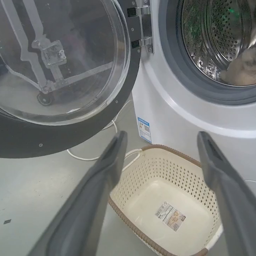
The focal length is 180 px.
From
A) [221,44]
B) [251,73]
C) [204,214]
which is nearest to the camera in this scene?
[251,73]

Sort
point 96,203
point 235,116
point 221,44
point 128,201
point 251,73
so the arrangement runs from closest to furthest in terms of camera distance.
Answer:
point 96,203 < point 235,116 < point 251,73 < point 128,201 < point 221,44

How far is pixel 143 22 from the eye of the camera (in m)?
0.446

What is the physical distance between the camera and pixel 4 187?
2.443ft

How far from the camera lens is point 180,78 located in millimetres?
468

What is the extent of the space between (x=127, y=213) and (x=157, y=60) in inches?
18.70

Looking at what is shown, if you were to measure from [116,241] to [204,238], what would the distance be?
249mm

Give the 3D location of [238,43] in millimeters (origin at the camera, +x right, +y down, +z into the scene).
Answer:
(430, -332, 611)

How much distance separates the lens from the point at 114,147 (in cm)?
9.6

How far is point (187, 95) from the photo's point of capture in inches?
18.67

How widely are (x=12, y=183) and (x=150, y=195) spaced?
1.834 feet

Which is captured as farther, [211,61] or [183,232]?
[211,61]

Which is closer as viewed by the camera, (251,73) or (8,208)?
(251,73)

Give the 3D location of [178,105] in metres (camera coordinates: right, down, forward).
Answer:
(0.154, -0.070, 0.519)

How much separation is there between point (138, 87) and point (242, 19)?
0.458 m

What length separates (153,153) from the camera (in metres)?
0.565

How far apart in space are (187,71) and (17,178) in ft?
2.532

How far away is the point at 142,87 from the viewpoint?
0.594 meters

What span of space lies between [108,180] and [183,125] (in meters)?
0.475

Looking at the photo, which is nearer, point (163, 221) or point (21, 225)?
point (163, 221)

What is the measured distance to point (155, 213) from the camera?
0.532 meters

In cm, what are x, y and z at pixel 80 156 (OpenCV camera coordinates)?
(-20.6, 12.4, 80.9)

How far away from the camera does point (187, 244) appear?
0.447 m
